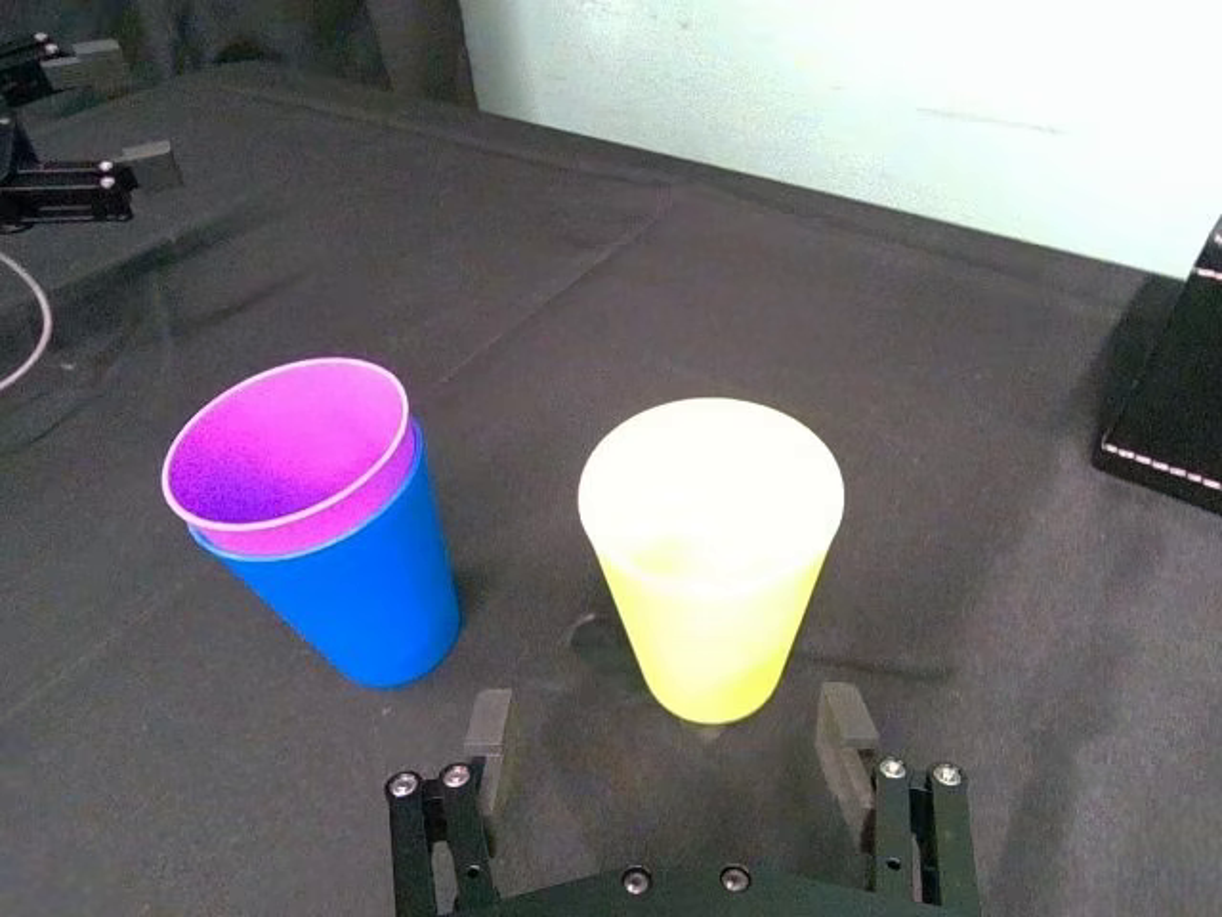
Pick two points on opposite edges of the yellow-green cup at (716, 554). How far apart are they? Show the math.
Actual size ≈ 5.8 cm
Edges: (614, 596), (842, 504)
Size in pixels = √((842 - 614)² + (596 - 504)²) = 246 px
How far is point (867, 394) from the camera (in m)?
0.324
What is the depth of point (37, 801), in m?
0.229
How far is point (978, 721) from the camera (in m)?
0.220
